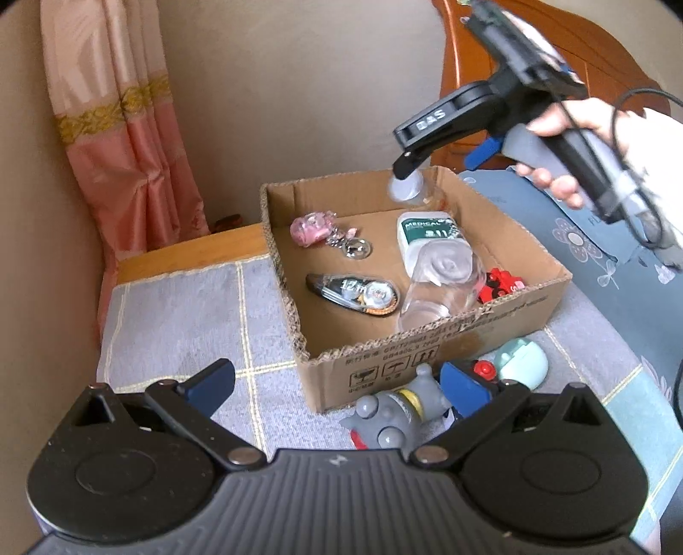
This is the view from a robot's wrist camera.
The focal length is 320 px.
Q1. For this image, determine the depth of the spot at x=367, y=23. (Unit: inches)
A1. About 24.9 inches.

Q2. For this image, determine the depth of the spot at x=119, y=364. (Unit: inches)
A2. About 9.8 inches.

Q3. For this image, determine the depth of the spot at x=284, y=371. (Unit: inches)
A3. About 10.2 inches.

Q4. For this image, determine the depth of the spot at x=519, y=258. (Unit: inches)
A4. About 11.9 inches.

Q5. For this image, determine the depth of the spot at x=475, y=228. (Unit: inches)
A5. About 14.5 inches.

